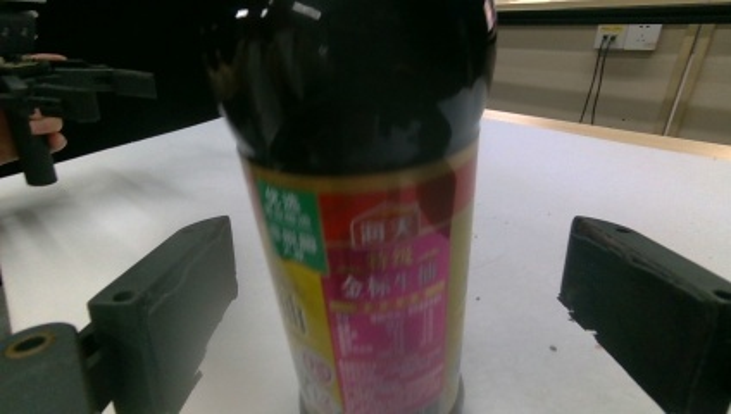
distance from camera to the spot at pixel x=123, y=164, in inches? 18.1 inches
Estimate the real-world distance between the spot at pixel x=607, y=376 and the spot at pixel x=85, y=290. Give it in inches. 12.3 inches
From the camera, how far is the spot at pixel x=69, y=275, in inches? 10.6 inches
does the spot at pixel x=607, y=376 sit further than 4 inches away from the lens Yes
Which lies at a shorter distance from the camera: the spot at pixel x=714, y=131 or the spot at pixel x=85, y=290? The spot at pixel x=85, y=290
